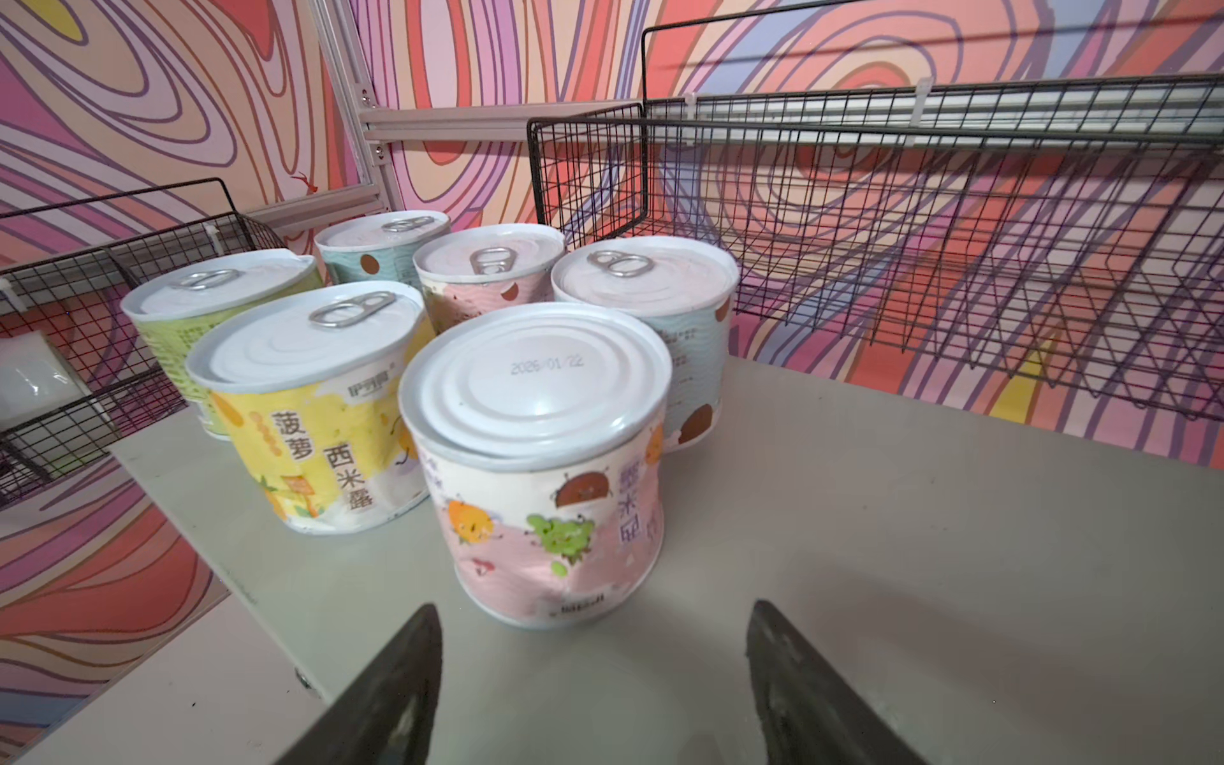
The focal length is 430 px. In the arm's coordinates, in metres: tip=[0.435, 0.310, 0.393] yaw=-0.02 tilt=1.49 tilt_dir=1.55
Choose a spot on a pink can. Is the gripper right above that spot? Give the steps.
Pink can: pixel (482, 269)
Spot straight below the gripper: (589, 697)
Gap right in the picture ≈ -0.044 m
Gap up in the picture ≈ 0.138 m
Picture right, in the arm's axes = (cos(yaw), sin(yaw)) = (cos(-0.02), sin(-0.02)) = (1.000, -0.020)
Picture up, in the arm's axes = (-sin(yaw), cos(yaw)) = (0.020, 1.000)
Move = gap right × picture right + gap up × picture up = -0.044 × (1.000, -0.020) + 0.138 × (0.020, 1.000) = (-0.041, 0.139) m
Goal = tip + move = (0.435, 0.310) + (-0.041, 0.139) = (0.394, 0.449) m
Length of the move = √((-0.041)² + 0.139²) = 0.145 m
Lined up (within 0.02 m)? 0.145 ≥ 0.02, so no
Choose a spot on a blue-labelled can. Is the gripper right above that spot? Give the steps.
Blue-labelled can: pixel (669, 280)
Spot straight below the gripper: (589, 697)
Gap right in the picture ≈ 0.037 m
Gap up in the picture ≈ 0.110 m
Picture right, in the arm's axes = (cos(yaw), sin(yaw)) = (cos(-0.02), sin(-0.02)) = (1.000, -0.020)
Picture up, in the arm's axes = (-sin(yaw), cos(yaw)) = (0.020, 1.000)
Move = gap right × picture right + gap up × picture up = 0.037 × (1.000, -0.020) + 0.110 × (0.020, 1.000) = (0.039, 0.109) m
Goal = tip + move = (0.435, 0.310) + (0.039, 0.109) = (0.474, 0.419) m
Length of the move = √(0.039² + 0.109²) = 0.116 m
Lined up (within 0.02 m)? 0.116 ≥ 0.02, so no
